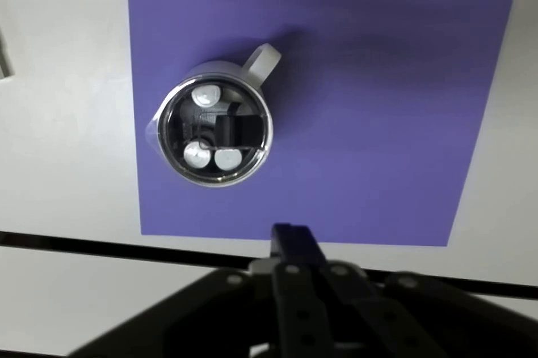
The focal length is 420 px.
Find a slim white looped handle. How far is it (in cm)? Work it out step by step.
Pixel: (262, 63)
Edges: (248, 81), (273, 47)
Apparent size = √((273 - 248)² + (81 - 47)²) = 42 px
Physical size ≈ 3.0 cm
Distance from the camera = focal length × physical size / apparent size = 420 × 3.0 / 42 = 30.0 cm
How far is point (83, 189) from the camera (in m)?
0.437
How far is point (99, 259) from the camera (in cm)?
47.0
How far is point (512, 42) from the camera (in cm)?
36.4
